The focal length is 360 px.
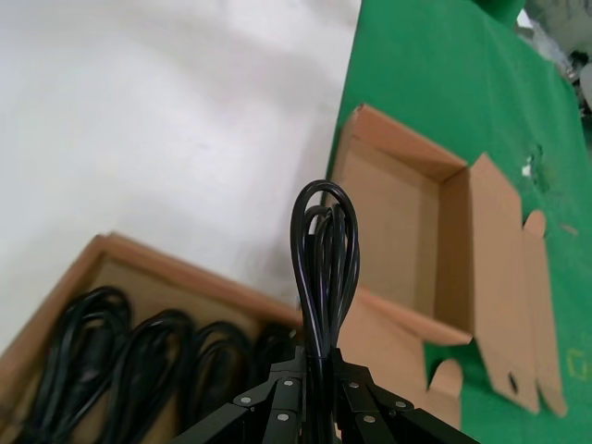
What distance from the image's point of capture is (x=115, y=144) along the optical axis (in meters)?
0.336

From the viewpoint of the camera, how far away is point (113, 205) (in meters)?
0.316

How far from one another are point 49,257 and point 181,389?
14.5 cm

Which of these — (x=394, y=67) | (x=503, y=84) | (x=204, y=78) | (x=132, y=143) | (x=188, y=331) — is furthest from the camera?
(x=503, y=84)

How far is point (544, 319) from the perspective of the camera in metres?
0.521

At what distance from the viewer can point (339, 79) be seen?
521 millimetres

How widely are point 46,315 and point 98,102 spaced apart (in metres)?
0.210

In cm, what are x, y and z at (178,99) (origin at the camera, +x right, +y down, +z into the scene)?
(-12.8, -13.4, 38.6)

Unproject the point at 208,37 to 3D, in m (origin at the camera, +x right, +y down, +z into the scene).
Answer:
(-0.109, -0.228, 0.438)

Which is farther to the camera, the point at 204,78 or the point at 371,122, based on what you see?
the point at 371,122

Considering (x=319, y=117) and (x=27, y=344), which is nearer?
(x=27, y=344)

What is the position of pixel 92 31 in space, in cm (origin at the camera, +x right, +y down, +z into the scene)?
(-21.1, -19.9, 36.9)

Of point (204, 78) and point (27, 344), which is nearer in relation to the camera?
point (27, 344)

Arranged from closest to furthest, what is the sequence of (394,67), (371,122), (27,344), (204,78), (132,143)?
(27,344)
(132,143)
(204,78)
(371,122)
(394,67)

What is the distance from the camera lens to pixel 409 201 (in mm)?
493

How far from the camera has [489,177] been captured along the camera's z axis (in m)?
0.523

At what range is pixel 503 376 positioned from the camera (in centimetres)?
39.6

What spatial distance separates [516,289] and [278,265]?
0.350 metres

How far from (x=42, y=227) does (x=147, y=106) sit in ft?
0.509

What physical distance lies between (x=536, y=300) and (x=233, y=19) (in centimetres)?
57.9

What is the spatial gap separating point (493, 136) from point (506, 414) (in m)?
0.459

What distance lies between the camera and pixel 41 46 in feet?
1.111

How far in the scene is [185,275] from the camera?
276 millimetres
